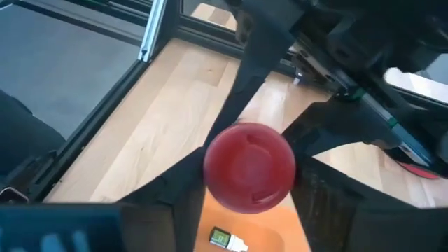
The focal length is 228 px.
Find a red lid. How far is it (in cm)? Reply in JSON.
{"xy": [248, 167], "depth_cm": 8.9}
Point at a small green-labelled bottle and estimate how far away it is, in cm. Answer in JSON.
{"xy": [227, 239], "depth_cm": 27.8}
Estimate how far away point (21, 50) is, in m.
1.491
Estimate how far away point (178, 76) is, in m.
0.449
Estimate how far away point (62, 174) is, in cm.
30.3
